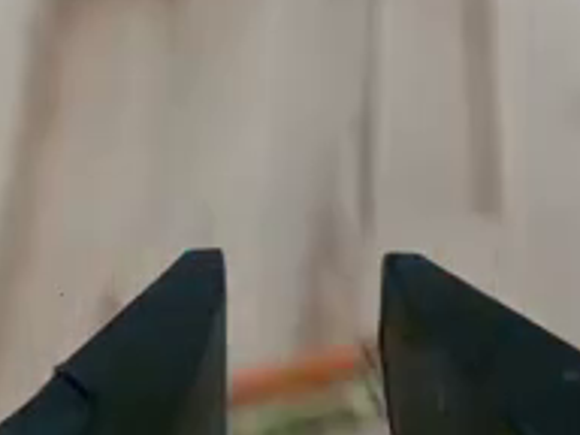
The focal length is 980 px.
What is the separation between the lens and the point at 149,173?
349 mm

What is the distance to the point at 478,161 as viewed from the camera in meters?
0.34

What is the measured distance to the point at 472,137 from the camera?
1.142 feet

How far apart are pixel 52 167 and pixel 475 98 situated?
0.15 metres

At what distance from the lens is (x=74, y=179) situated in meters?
0.35

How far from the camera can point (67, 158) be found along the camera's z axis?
35.5 cm

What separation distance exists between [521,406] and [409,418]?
0.080 feet

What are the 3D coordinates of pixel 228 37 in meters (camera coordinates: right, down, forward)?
(-0.024, -0.070, 0.374)

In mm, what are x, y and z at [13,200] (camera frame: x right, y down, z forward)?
(-100, -6, 348)

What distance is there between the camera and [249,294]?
0.33m

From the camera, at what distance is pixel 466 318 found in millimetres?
90

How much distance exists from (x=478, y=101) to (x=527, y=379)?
28.6cm

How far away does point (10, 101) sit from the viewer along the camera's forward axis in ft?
1.21

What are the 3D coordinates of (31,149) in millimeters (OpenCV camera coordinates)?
(-96, -25, 357)

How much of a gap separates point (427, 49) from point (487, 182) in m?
0.06

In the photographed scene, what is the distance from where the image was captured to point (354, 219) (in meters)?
0.34

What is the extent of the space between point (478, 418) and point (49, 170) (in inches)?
11.55
